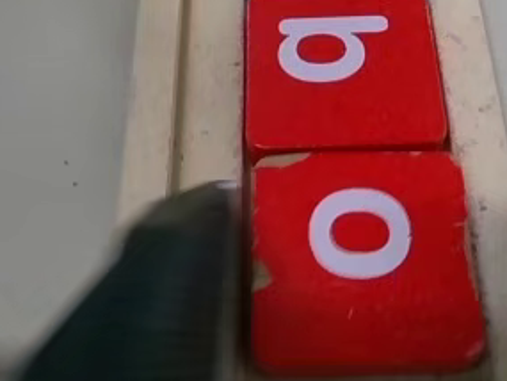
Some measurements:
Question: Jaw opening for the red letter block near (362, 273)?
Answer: About 2.8 cm, judging by the image.

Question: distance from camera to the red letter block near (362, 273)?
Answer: 9.2 cm, roughly.

